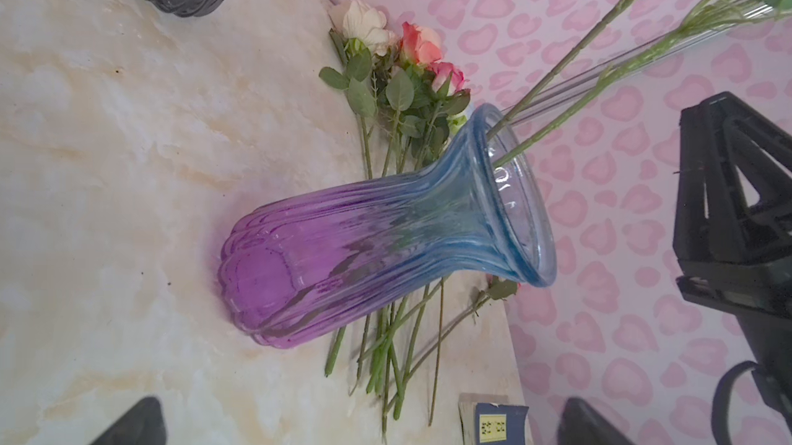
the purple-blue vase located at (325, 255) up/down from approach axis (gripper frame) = 70 mm down
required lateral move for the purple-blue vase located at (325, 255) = Left
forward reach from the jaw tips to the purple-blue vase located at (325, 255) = 159 mm
